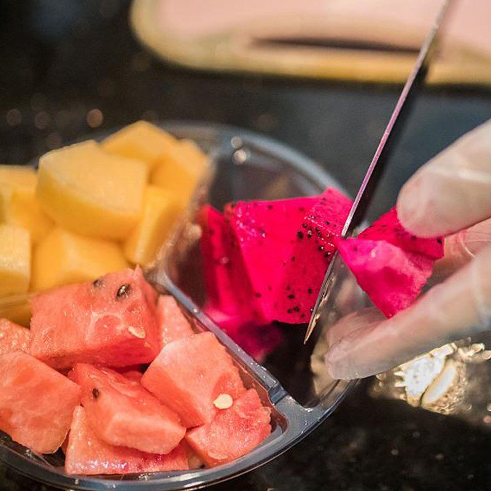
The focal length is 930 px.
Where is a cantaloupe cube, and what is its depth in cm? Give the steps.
Location: (92, 189)
Edges: (39, 171), (141, 207)
Size in pixels = √((141 − 39)² + (207 − 171)²) = 108 px
Actual size ≈ 4.3 cm
Depth = focal length × actual size ÷ size in pixels = 930 × 4.3 ÷ 108 = 37.0 cm
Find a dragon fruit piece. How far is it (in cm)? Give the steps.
Location: (310, 258)
Edges: (285, 321), (337, 190)
Size in pixels = √((337 − 285)² + (321 − 190)²) = 141 px
Actual size ≈ 5.2 cm
Depth = focal length × actual size ÷ size in pixels = 930 × 5.2 ÷ 141 = 34.3 cm
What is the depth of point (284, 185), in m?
0.42
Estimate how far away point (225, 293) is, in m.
0.37
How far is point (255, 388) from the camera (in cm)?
33.8
